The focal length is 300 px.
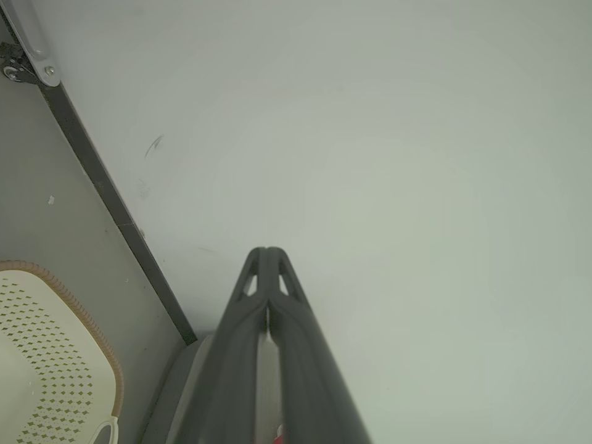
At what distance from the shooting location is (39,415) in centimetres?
39.6

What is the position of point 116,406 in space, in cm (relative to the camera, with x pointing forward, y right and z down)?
(41.1, -25.7, 26.6)

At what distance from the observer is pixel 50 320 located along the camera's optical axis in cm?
35.7

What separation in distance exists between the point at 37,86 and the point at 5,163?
161mm

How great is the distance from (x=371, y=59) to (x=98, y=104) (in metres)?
0.470

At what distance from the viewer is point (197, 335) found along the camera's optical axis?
85.2 cm

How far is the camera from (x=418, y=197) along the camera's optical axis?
0.588 meters

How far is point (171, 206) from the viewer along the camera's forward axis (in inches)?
24.24

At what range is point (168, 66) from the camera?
0.466 m

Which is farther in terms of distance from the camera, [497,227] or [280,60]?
[497,227]

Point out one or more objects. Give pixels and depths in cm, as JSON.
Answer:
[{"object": "pale wall", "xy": [431, 184], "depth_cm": 57.4}]

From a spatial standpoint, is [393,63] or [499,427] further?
[499,427]

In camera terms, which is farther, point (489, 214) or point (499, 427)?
point (499, 427)

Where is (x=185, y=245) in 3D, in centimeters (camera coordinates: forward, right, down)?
(67.1, -25.0, 5.3)

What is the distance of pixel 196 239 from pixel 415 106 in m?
0.502

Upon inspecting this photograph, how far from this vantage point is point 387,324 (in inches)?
31.00

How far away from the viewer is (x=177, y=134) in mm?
530

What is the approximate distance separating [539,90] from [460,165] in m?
0.156
